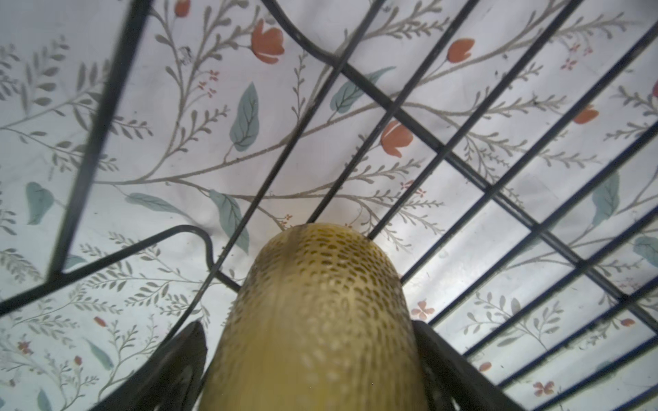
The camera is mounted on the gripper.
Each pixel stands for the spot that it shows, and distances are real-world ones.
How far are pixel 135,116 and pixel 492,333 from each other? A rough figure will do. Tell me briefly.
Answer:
About 221mm, straight-line.
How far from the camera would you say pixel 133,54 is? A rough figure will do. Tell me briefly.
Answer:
Approximately 110mm.
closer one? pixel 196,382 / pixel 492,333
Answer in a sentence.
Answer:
Pixel 196,382 is the nearer one.
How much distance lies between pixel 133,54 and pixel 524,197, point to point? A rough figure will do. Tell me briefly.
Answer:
Best guess: 194mm.
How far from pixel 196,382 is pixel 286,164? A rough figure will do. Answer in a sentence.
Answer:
It comes to 91mm.
